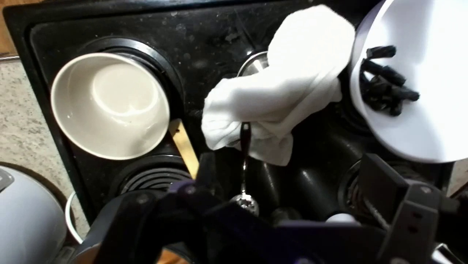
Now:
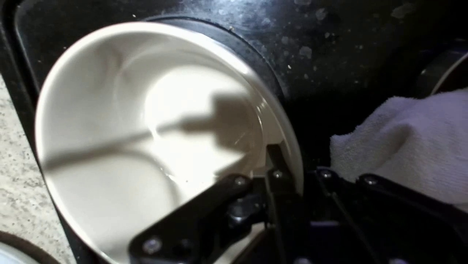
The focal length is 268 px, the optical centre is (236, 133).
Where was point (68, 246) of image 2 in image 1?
[59, 171]
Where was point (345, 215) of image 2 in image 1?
on the gripper
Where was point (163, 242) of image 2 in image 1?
on the gripper
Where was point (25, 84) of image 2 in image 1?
[36, 70]
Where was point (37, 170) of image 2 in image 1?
[37, 122]
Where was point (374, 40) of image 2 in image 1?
[219, 50]
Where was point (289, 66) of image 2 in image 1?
[180, 62]
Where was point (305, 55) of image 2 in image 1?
[187, 57]
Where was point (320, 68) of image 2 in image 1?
[195, 63]
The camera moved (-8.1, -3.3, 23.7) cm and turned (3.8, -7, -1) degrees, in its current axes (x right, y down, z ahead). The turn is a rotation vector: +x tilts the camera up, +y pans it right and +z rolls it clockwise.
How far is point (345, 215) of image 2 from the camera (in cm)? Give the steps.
Same point in image 1: it moves with the camera, so can't triangulate
Depth by eye ≈ 9.1 cm
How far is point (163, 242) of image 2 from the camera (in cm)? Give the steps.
Same point in image 1: it moves with the camera, so can't triangulate
Depth by eye ≈ 8.5 cm
